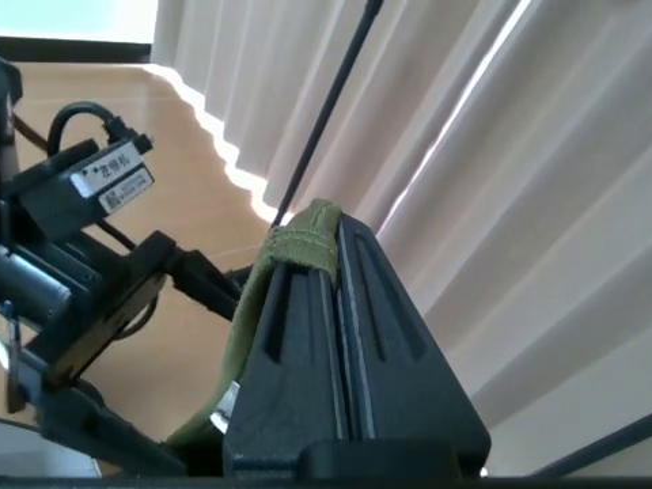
distant one of the surface at (194, 22), the surface at (613, 46)	The surface at (194, 22).
distant one of the surface at (621, 135), the surface at (211, 19)	The surface at (211, 19).
distance from camera to the surface at (508, 303)	0.893m.
the surface at (599, 423) camera depth	0.815m.
